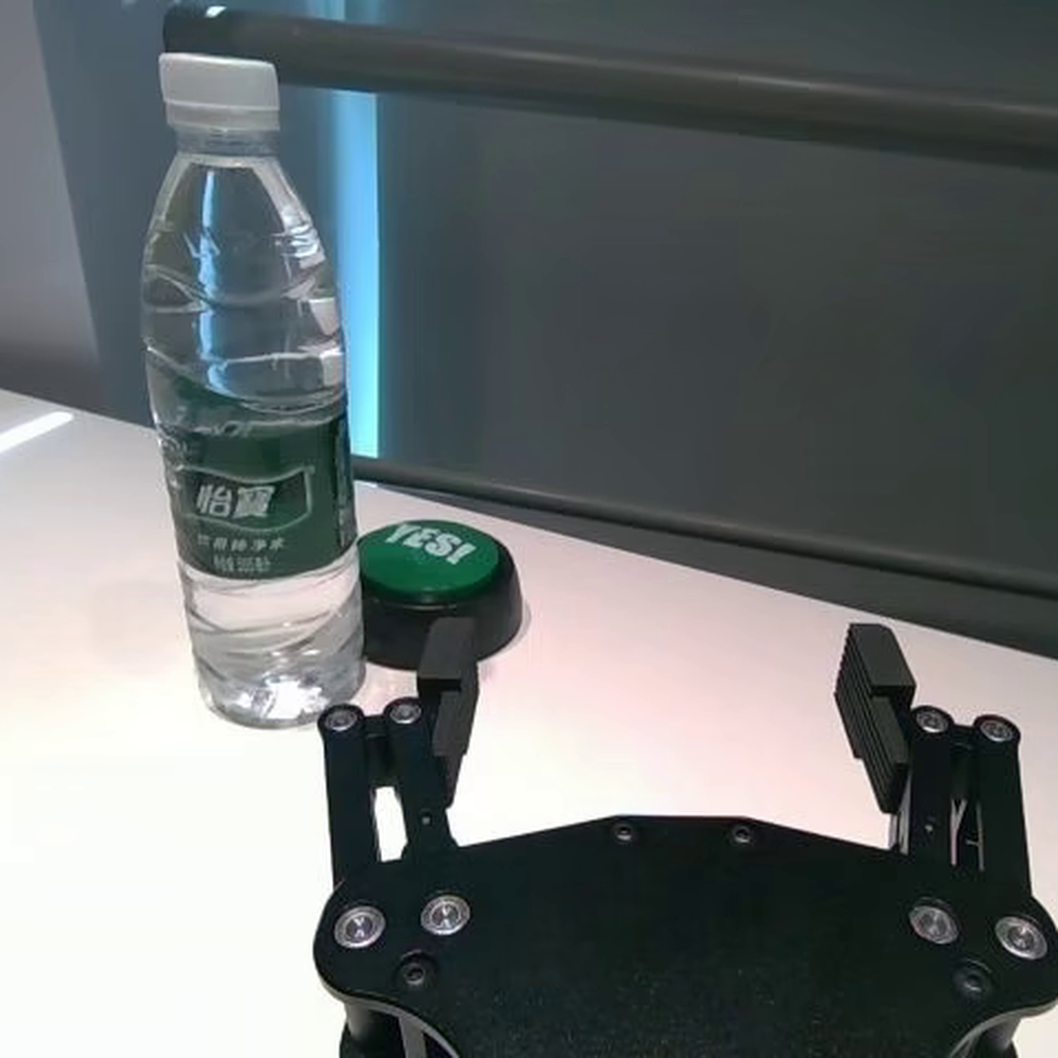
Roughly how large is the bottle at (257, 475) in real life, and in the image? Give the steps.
Actual size ≈ 22.2 cm
Endpoints: (213, 58), (284, 724)
Apparent size = √((284 - 213)² + (724 - 58)²) = 670 px
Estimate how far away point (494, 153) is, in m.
0.880
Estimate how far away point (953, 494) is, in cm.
91.3
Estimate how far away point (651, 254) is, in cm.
88.5
